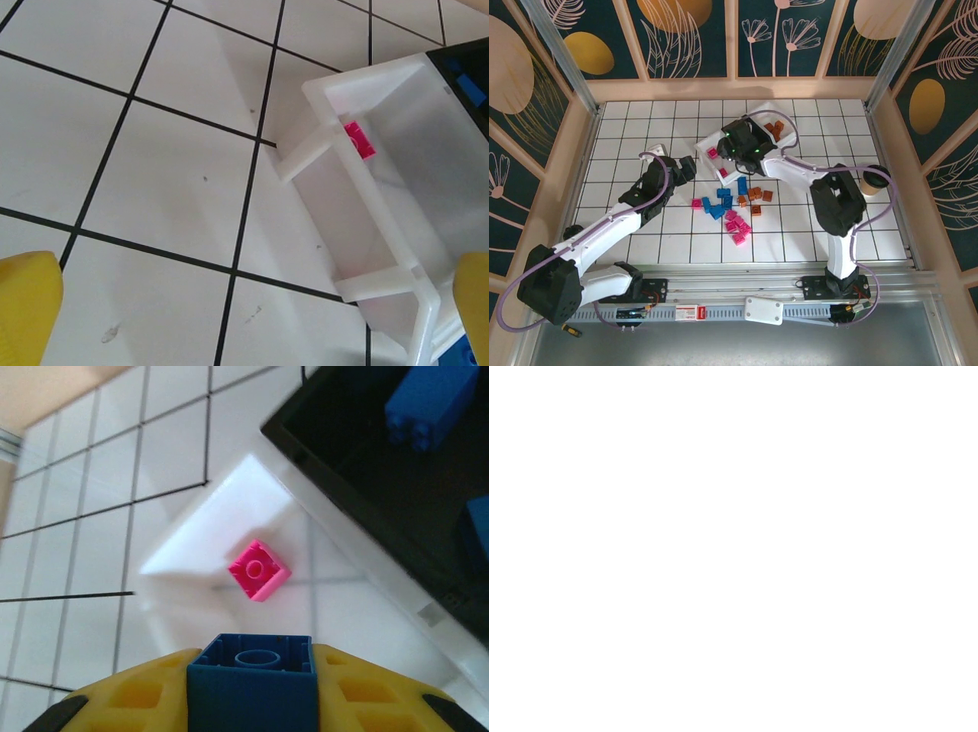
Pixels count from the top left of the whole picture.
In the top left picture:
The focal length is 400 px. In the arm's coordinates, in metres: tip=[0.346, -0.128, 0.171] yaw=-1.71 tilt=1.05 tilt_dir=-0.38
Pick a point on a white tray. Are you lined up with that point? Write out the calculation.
White tray: at (364, 73)
Where the gripper would land if it went straight down: (145, 326)
Error right in the image ≈ 0.110 m
Error up in the image ≈ 0.150 m
Image right, in the arm's axes = (cos(yaw), sin(yaw)) = (cos(-1.71), sin(-1.71)) = (-0.139, -0.990)
Image up, in the arm's axes = (-sin(yaw), cos(yaw)) = (0.990, -0.139)
Move = error right × image right + error up × image up = 0.110 × (-0.139, -0.990) + 0.150 × (0.990, -0.139) = (0.133, -0.130) m
Target = tip + move = (0.346, -0.128) + (0.133, -0.130) = (0.479, -0.258) m
Length of the move = √(0.133² + (-0.130)²) = 0.186 m
Lined up (within 0.02 m)? 0.186 ≥ 0.02, so no
